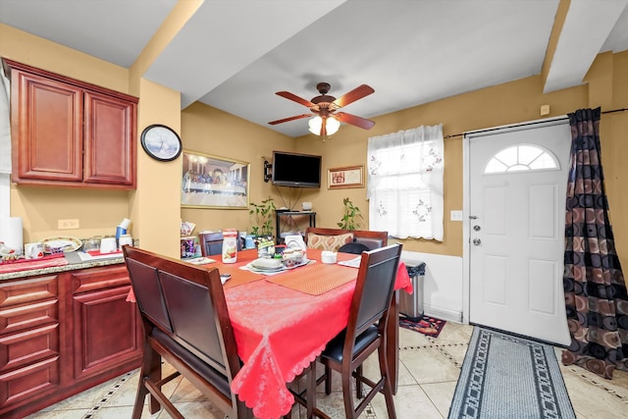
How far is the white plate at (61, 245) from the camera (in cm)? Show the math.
Opposite edges: (41, 244), (82, 243)
Physical size ~ 32.3 cm
Size in pixels = sqrt((82 - 41)**2 + (244 - 243)**2) = 41 px
Focal length ~ 250 px
Depth = focal length * physical size / size in pixels = 250 * 32.3 / 41 = 197.0 cm
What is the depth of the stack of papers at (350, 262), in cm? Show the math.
Opposite edges: (337, 264), (361, 257)
Physical size ~ 17.1 cm
Size in pixels = sqrt((361 - 337)**2 + (264 - 257)**2) = 25 px
Depth = focal length * physical size / size in pixels = 250 * 17.1 / 25 = 171.0 cm
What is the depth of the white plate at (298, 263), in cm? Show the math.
Opposite edges: (283, 264), (310, 261)
Physical size ~ 18.3 cm
Size in pixels = sqrt((310 - 283)**2 + (264 - 261)**2) = 27 px
Depth = focal length * physical size / size in pixels = 250 * 18.3 / 27 = 169.4 cm
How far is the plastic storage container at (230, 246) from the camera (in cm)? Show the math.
Opposite edges: (230, 228), (229, 263)
Physical size ~ 23.5 cm
Size in pixels = sqrt((230 - 229)**2 + (263 - 228)**2) = 35 px
Depth = focal length * physical size / size in pixels = 250 * 23.5 / 35 = 167.9 cm
